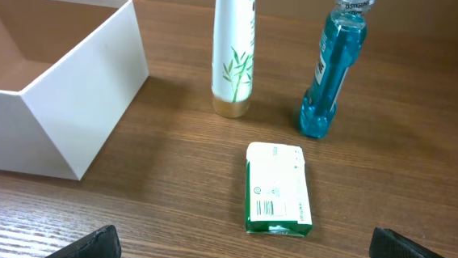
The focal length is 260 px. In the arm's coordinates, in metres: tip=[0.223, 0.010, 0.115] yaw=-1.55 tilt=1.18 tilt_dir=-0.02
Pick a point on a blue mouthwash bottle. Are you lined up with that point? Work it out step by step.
Blue mouthwash bottle: at (343, 37)
Spot straight below the gripper: below the picture
Offset right in the picture ≈ 0.080 m
Offset up in the picture ≈ 0.186 m
Picture right, in the arm's axes = (cos(yaw), sin(yaw)) = (cos(-1.55), sin(-1.55)) = (0.021, -1.000)
Picture up, in the arm's axes = (-sin(yaw), cos(yaw)) = (1.000, 0.021)
Move = offset right × picture right + offset up × picture up = 0.080 × (0.021, -1.000) + 0.186 × (1.000, 0.021) = (0.188, -0.076) m
Goal = tip + move = (0.223, 0.010) + (0.188, -0.076) = (0.411, -0.066) m
Length of the move = √(0.188² + (-0.076)²) = 0.203 m
Lined up (within 0.02 m)? 0.203 ≥ 0.02, so no
